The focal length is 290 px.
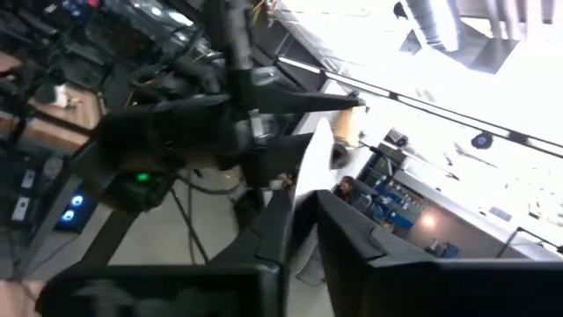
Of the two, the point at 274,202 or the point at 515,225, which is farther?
the point at 515,225

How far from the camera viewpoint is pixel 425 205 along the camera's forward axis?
12.793 ft

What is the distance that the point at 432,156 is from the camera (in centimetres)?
390.7

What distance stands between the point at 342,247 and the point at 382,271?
20mm

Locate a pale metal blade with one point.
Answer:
[314, 163]

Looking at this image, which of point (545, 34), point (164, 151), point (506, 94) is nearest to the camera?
point (164, 151)

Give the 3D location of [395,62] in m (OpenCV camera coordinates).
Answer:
(1.378, -1.127, 3.411)

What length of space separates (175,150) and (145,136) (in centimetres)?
2.5

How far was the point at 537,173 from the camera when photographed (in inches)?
130.29

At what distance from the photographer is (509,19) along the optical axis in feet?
7.550

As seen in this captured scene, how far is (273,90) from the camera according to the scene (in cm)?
19.3

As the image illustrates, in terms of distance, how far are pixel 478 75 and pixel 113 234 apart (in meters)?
3.379

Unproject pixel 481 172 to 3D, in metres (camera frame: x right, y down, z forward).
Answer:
(2.623, 0.192, 3.697)

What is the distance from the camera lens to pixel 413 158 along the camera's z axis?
3977 mm

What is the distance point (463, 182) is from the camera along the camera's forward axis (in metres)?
3.767

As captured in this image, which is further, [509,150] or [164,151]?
[509,150]

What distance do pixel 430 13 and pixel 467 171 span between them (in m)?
2.263

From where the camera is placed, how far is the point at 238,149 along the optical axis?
193 mm
